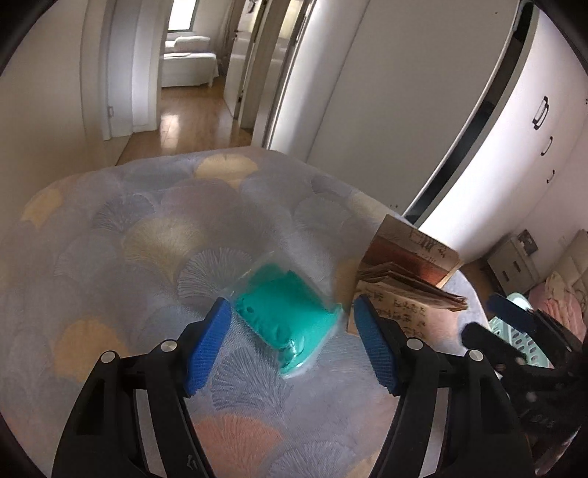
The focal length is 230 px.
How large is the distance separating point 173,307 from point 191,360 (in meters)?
0.053

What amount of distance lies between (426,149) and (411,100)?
0.143m

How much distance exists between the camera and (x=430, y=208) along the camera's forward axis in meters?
0.458

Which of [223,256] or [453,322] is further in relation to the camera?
[453,322]

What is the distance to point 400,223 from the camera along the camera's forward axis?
145mm

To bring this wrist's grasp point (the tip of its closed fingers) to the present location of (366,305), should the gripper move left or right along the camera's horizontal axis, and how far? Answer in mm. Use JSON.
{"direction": "right", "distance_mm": 35}

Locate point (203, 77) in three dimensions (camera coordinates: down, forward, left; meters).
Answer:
(-2.394, 2.401, 1.294)

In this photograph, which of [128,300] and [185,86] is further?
[185,86]

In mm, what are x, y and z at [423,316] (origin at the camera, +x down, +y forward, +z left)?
(59, 154, -104)

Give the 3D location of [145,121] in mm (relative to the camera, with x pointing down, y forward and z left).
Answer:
(-1078, 1452, 1308)

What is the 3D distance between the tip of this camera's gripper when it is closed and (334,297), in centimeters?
3.1

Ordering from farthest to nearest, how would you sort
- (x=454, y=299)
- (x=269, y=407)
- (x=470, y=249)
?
(x=470, y=249)
(x=454, y=299)
(x=269, y=407)

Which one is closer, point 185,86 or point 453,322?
point 453,322

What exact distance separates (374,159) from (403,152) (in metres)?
0.115

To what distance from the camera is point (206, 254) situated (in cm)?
13.5

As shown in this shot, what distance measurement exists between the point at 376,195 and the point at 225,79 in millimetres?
3364

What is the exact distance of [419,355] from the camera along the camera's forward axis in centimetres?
6.6

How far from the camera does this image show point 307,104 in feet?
2.445

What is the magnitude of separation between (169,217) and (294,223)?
0.094 meters

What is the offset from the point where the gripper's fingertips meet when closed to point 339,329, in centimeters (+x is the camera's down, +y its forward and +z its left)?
(1.9, 0.2, -2.9)

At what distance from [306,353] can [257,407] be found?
0.040 metres

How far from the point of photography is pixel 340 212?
0.641 feet

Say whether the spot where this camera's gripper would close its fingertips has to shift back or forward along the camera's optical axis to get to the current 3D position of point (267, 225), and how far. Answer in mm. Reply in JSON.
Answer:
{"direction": "forward", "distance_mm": 33}

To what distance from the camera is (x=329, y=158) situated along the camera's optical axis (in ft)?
2.666

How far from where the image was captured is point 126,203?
0.441 feet

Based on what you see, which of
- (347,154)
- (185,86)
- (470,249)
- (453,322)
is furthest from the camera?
(185,86)

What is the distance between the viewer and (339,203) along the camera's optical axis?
0.660 ft
